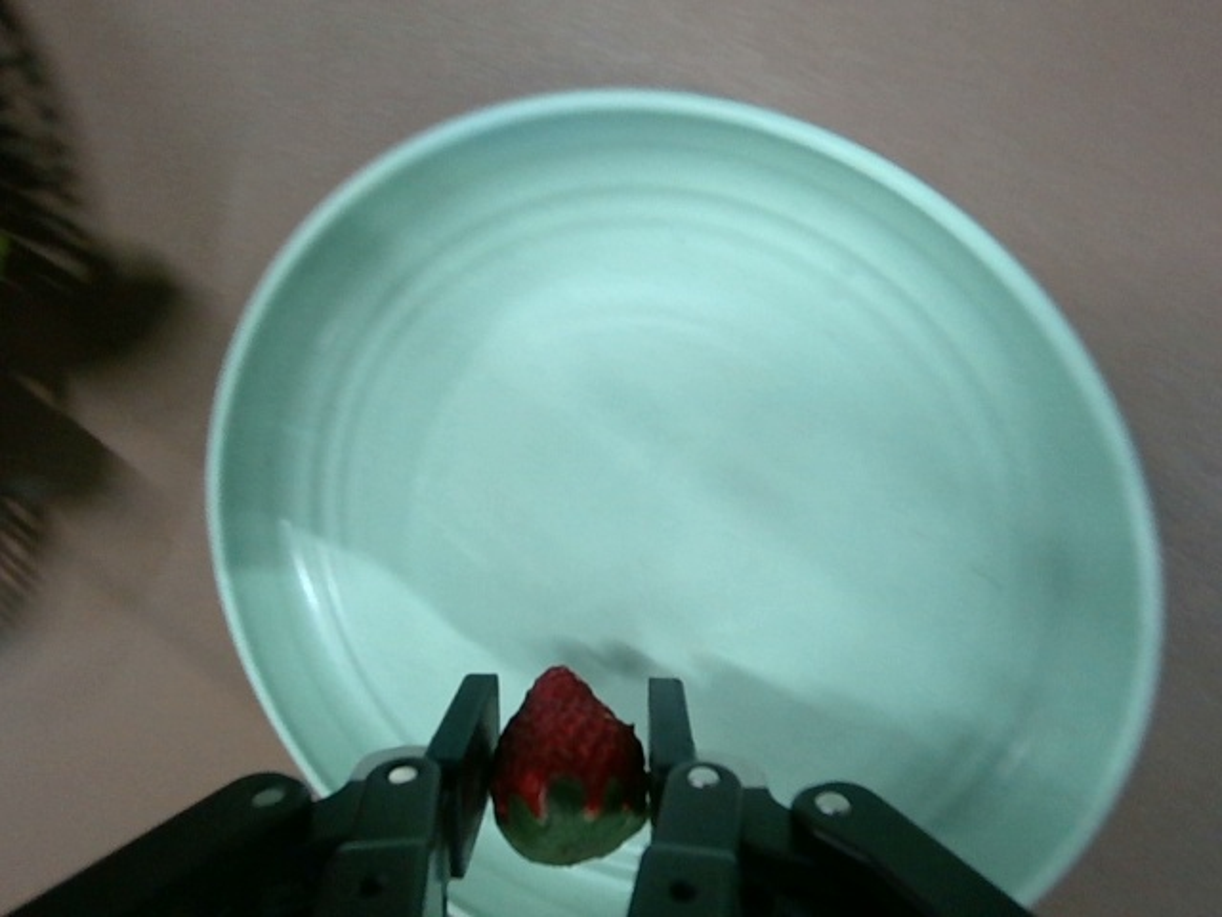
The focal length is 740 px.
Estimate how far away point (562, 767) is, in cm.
13.2
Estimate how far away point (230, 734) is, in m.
0.238
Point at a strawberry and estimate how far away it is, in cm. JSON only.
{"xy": [564, 763], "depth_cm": 13.2}
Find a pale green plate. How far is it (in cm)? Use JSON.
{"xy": [688, 383], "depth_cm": 15.6}
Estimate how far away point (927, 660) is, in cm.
15.6
